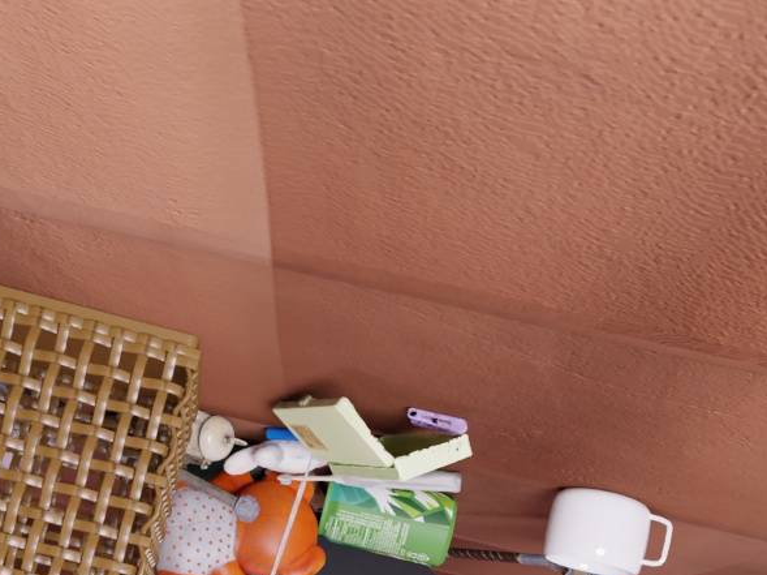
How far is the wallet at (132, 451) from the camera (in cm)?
138.3
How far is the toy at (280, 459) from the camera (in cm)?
123.7
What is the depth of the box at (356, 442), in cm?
100.7
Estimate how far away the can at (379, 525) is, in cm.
134.4
